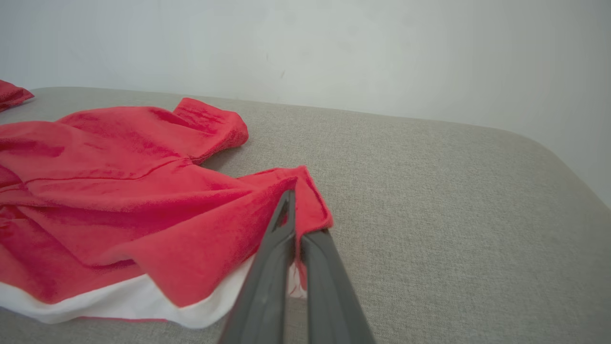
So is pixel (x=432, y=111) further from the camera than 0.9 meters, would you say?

No.

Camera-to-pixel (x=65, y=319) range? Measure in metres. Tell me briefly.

Pixel (x=65, y=319) sits about 0.141 meters away.

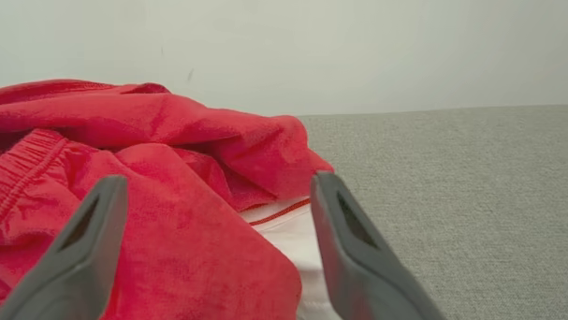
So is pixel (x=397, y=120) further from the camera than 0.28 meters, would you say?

Yes.

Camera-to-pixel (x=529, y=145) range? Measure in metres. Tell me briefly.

Pixel (x=529, y=145) sits about 0.388 meters away.

